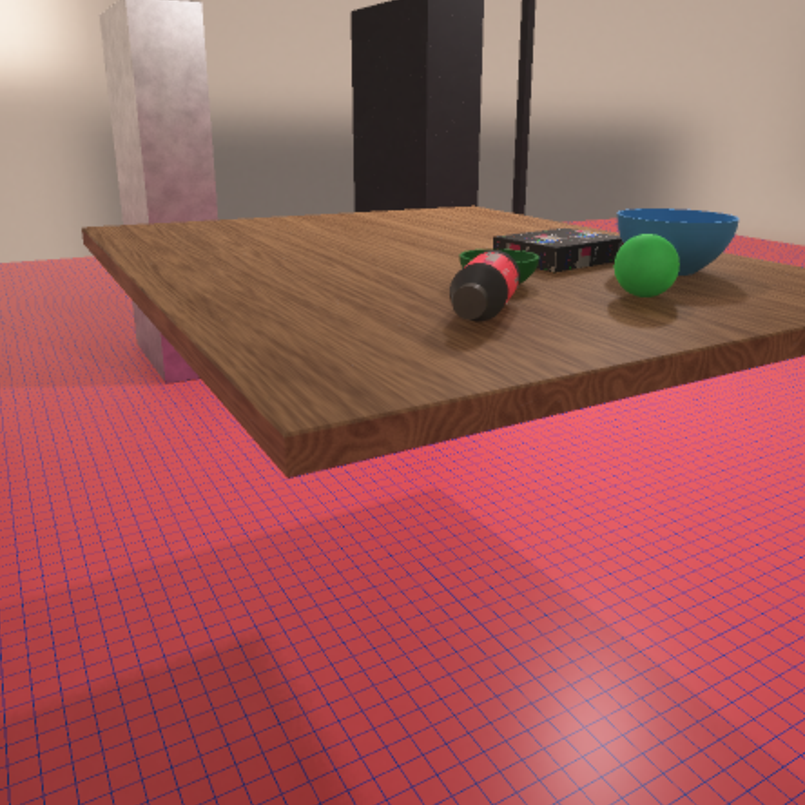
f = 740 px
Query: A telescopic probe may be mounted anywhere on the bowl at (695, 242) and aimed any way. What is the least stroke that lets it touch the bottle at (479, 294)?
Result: Roughly 21 centimetres
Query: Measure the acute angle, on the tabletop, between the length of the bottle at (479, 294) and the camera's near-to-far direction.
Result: Roughly 17 degrees
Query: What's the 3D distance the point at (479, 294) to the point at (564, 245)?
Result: Roughly 32 centimetres
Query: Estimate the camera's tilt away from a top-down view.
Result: Roughly 69 degrees
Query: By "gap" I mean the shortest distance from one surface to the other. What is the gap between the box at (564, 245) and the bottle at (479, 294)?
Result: Roughly 17 centimetres
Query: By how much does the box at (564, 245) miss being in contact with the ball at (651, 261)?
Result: Roughly 11 centimetres
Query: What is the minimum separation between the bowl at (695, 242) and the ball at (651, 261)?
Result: Roughly 6 centimetres
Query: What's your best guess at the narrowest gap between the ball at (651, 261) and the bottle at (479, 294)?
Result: Roughly 11 centimetres
